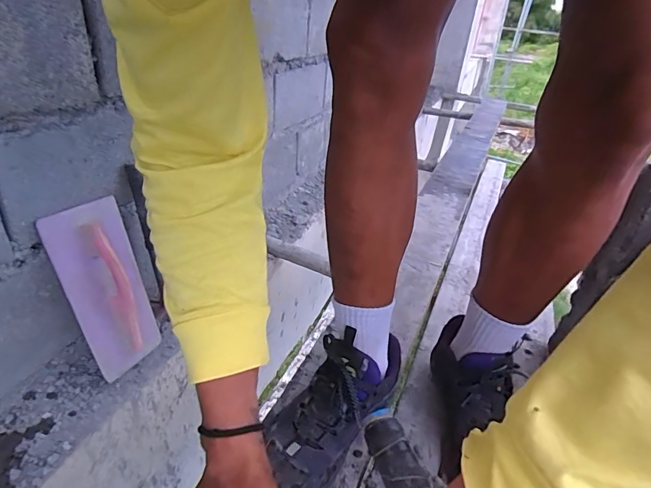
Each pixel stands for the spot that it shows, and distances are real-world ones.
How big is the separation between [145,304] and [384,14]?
62.1 cm

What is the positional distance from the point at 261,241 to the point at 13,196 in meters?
0.428

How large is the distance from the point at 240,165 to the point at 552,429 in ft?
0.871

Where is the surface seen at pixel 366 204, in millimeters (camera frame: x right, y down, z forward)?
(42, -42, 455)

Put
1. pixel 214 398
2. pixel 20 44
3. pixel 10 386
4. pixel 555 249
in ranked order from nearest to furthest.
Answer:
1. pixel 214 398
2. pixel 555 249
3. pixel 20 44
4. pixel 10 386

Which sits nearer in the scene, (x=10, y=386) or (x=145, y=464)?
(x=10, y=386)

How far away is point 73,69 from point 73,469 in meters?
0.588

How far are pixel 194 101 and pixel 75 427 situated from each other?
1.917 feet

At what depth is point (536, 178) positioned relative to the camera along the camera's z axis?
17.08 inches

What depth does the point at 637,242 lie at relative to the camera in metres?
0.598

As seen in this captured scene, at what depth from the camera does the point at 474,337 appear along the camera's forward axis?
0.573 meters

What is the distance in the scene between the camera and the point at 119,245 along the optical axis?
691 mm

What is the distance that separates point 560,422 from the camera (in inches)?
8.64

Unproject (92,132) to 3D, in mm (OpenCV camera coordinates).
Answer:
(-371, -178, 634)

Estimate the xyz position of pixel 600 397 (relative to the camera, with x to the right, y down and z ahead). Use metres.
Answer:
(0.127, 0.072, 0.210)

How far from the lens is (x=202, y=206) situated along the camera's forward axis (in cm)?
31.5

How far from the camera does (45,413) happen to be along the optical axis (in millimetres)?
608

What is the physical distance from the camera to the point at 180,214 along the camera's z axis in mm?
308

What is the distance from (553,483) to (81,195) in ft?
2.254

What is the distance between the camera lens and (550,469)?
21.1cm

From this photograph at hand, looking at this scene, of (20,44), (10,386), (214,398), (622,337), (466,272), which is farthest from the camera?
(466,272)

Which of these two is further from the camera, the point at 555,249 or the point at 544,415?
the point at 555,249

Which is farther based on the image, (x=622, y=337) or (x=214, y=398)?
(x=214, y=398)
